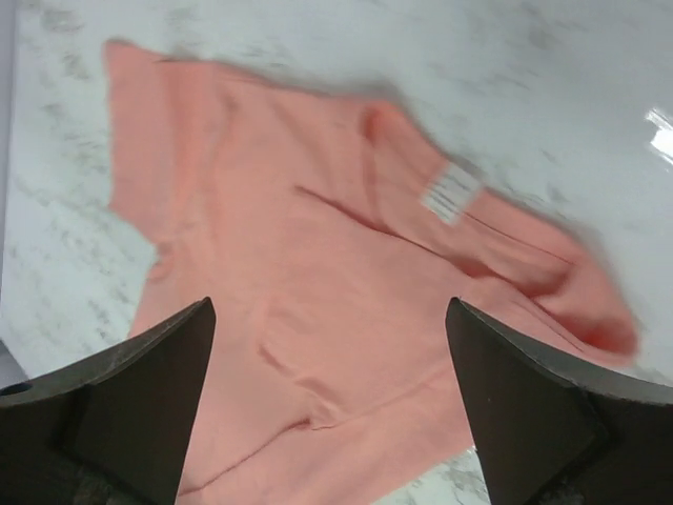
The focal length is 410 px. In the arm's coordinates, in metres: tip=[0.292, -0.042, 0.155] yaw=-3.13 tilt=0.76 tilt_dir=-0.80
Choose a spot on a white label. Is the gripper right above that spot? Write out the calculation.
White label: pixel (456, 186)
Spot straight below the gripper: (450, 223)
Gap right in the image ≈ 0.002 m
Gap up in the image ≈ 0.023 m
Image right, in the arm's axes = (cos(yaw), sin(yaw)) = (cos(-3.13), sin(-3.13)) = (-1.000, -0.012)
Image up, in the arm's axes = (-sin(yaw), cos(yaw)) = (0.012, -1.000)
Move = gap right * image right + gap up * image up = 0.002 * (-1.000, -0.012) + 0.023 * (0.012, -1.000) = (-0.002, -0.023) m
New position = tip + move = (0.292, -0.042) + (-0.002, -0.023) = (0.290, -0.065) m
Length of the move = sqrt((-0.002)^2 + (-0.023)^2) = 0.023 m
Lined up (within 0.02 m)? 0.023 >= 0.02, so no
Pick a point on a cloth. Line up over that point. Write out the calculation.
Cloth: pixel (274, 197)
Spot straight below the gripper: (450, 223)
Gap right in the image ≈ -0.141 m
Gap up in the image ≈ 0.002 m
Image right, in the arm's axes = (cos(yaw), sin(yaw)) = (cos(-3.13), sin(-3.13)) = (-1.000, -0.012)
Image up, in the arm's axes = (-sin(yaw), cos(yaw)) = (0.012, -1.000)
Move = gap right * image right + gap up * image up = -0.141 * (-1.000, -0.012) + 0.002 * (0.012, -1.000) = (0.141, 0.000) m
New position = tip + move = (0.292, -0.042) + (0.141, 0.000) = (0.433, -0.042) m
Length of the move = sqrt(0.141^2 + 0.000^2) = 0.141 m
Lined up before the move (within 0.02 m)? 0.141 >= 0.02, so no
